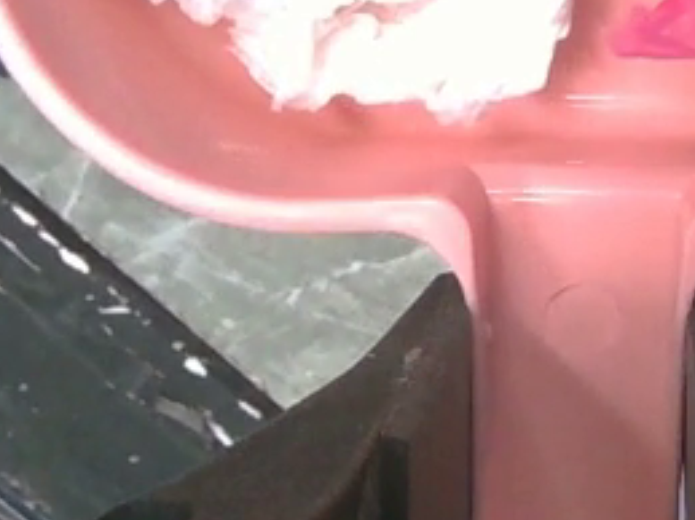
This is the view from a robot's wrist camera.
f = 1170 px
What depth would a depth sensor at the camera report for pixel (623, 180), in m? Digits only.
0.126
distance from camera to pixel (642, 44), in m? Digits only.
0.136
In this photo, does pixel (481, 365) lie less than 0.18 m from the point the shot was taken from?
Yes.
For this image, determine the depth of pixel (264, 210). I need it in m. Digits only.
0.136
